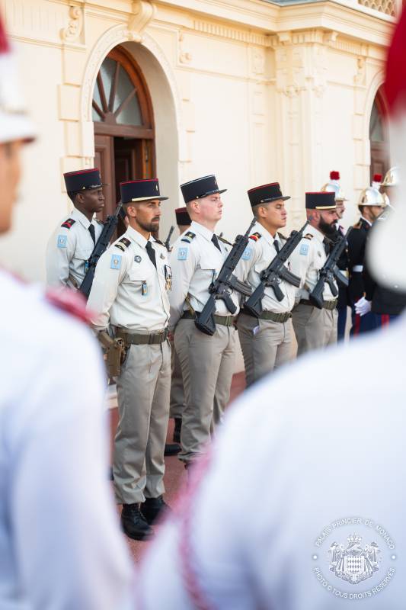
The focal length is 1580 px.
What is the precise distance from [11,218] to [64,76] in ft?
36.4

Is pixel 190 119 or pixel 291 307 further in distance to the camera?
pixel 190 119

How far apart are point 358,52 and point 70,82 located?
835 centimetres

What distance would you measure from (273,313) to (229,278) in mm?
1671

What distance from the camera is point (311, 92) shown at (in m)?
18.4

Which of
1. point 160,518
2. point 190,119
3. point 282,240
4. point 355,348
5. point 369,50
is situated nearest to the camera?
point 355,348

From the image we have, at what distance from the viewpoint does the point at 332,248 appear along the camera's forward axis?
50.8 feet

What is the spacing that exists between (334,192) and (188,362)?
6.05 meters

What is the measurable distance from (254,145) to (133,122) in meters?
2.57

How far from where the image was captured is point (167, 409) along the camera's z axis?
9.40 m

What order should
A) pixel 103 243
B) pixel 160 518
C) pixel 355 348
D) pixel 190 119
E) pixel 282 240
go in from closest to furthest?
1. pixel 355 348
2. pixel 160 518
3. pixel 103 243
4. pixel 282 240
5. pixel 190 119

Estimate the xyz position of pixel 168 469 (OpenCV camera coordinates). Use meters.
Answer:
(-0.24, 1.15, 11.08)

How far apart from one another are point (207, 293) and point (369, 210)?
8.50 metres

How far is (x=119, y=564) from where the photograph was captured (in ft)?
6.57

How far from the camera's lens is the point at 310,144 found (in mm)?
18360

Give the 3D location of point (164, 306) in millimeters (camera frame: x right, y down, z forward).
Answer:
(-222, 11, 9236)

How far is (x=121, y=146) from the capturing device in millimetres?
15867

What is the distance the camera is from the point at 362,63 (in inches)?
829

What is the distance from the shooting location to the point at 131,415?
29.2 feet

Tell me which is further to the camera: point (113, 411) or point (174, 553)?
point (113, 411)

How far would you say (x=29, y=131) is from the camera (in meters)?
2.09

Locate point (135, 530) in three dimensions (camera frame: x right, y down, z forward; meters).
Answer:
(-0.37, 1.24, 8.70)

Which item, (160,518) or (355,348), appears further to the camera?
(160,518)
